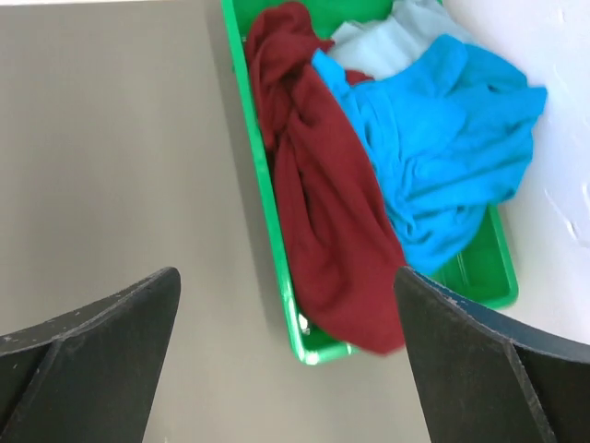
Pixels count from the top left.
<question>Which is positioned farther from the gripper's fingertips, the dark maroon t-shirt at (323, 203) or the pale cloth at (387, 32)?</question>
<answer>The pale cloth.</answer>
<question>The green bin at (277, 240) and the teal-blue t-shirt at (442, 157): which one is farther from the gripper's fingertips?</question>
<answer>The teal-blue t-shirt.</answer>
